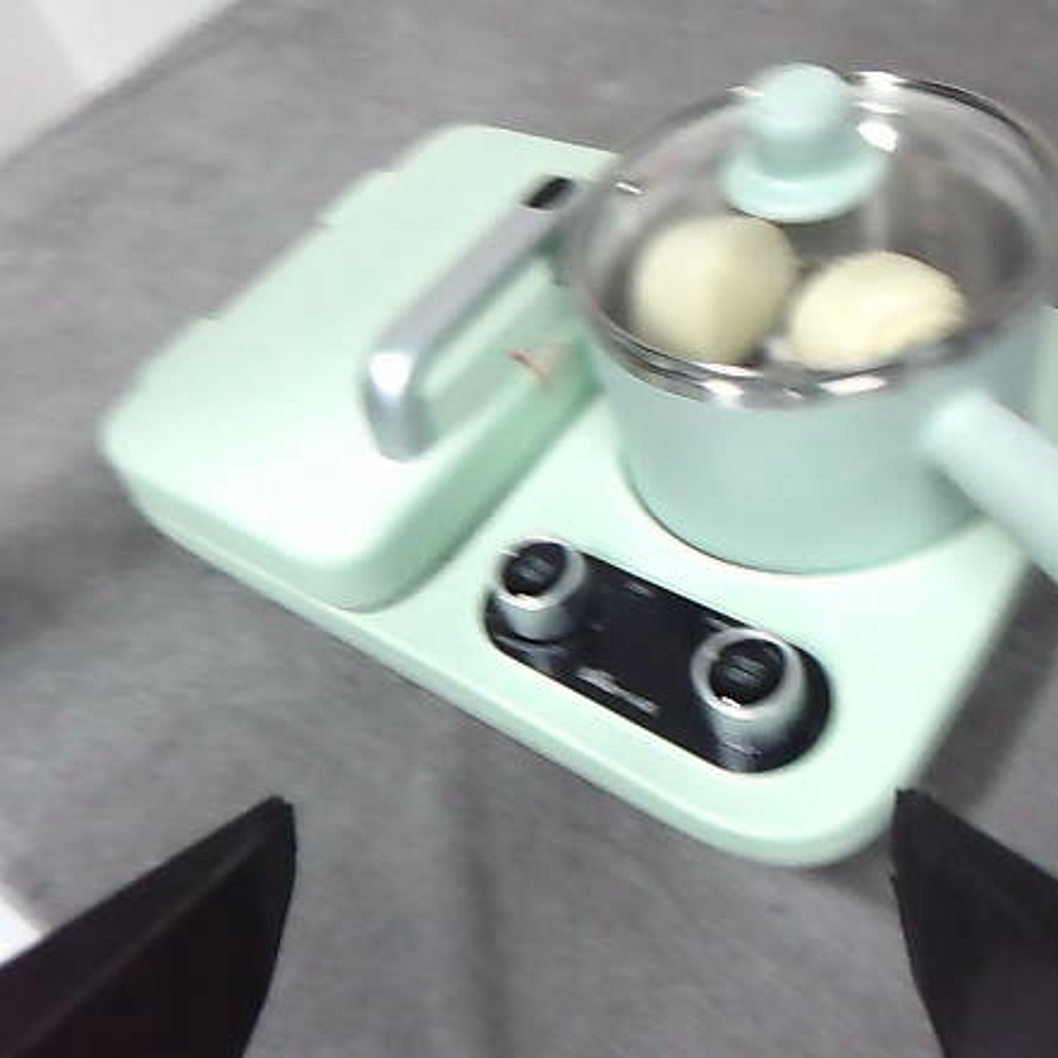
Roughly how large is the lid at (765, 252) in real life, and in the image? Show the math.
Real size ≈ 15.5 cm
Edges: (589, 324), (1044, 139)
Size in pixels = √((1044 - 589)² + (324 - 139)²) = 491 px
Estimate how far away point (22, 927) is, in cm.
41.1
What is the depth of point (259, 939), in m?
0.111
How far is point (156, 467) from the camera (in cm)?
43.5
